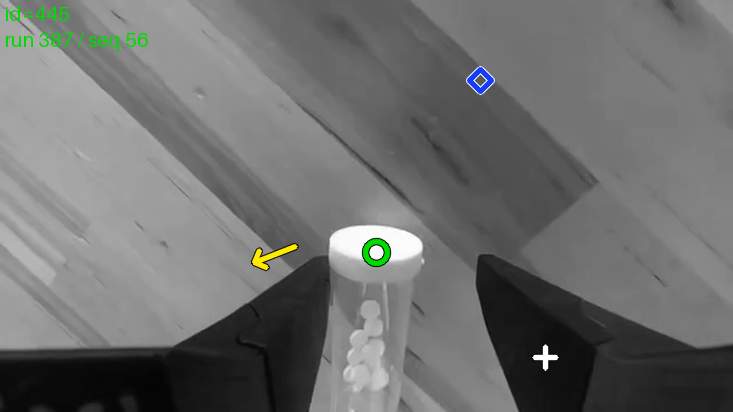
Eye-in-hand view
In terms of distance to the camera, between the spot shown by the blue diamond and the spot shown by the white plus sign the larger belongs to the spot shown by the blue diamond.
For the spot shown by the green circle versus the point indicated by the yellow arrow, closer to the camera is the spot shown by the green circle.
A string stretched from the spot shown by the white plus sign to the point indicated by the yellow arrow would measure 9.6 cm.
